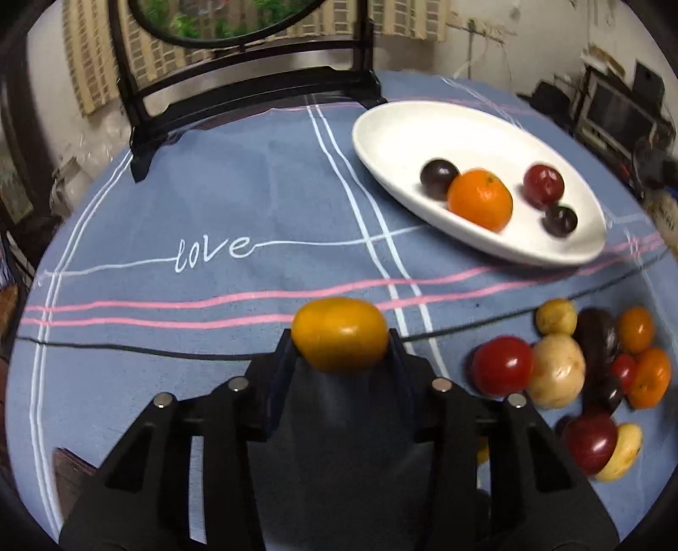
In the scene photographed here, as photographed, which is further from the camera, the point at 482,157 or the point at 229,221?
the point at 482,157

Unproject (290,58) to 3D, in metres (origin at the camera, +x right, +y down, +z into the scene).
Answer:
(-0.180, -0.774, 0.713)

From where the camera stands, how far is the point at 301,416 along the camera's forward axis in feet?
0.344

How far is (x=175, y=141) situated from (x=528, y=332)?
0.459 m

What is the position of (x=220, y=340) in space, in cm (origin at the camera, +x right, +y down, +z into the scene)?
(-6.3, 3.9, 12.6)

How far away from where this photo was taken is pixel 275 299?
0.140m

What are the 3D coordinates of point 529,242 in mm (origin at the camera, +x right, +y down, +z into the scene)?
(143, -20, 157)

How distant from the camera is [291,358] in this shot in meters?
0.104

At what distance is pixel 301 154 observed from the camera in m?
0.231

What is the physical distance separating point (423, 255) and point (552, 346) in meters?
0.096

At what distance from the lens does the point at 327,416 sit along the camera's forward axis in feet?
0.346

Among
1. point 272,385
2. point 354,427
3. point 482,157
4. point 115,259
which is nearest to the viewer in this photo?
point 272,385

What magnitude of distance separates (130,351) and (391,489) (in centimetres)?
16.3

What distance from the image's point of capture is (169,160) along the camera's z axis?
0.261 metres

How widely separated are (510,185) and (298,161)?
0.672 ft

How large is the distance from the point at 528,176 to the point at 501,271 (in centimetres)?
10.1

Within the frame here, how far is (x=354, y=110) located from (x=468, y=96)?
0.770ft

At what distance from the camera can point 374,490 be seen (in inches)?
3.26

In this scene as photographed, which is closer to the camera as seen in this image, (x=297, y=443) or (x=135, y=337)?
(x=297, y=443)

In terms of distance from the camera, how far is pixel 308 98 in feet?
1.156

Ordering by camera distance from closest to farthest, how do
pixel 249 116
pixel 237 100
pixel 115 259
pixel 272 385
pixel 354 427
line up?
1. pixel 272 385
2. pixel 354 427
3. pixel 115 259
4. pixel 237 100
5. pixel 249 116

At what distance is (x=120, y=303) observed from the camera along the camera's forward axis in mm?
137

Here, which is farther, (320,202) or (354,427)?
(320,202)

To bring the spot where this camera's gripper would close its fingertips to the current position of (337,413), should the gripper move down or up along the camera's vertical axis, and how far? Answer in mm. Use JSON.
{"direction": "down", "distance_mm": 31}

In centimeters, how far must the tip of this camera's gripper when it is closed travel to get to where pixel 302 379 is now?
2.9

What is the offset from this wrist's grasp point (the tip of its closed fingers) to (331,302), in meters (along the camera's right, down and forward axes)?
(-0.003, -0.021, -0.022)

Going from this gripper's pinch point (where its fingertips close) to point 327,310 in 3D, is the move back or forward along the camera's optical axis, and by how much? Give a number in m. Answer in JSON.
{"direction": "back", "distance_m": 0.026}
